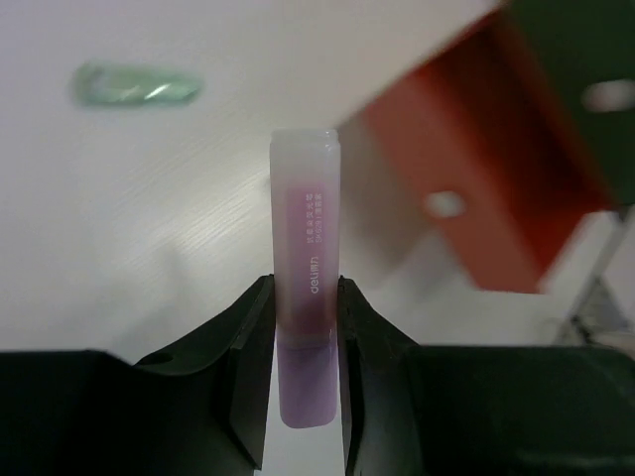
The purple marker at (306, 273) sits 0.136 meters from the camera.
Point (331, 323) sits 0.145 meters from the camera.
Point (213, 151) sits 0.324 meters from the camera.
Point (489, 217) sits 0.273 meters from the camera.
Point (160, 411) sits 0.049 meters from the camera.
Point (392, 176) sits 0.406 meters from the camera.
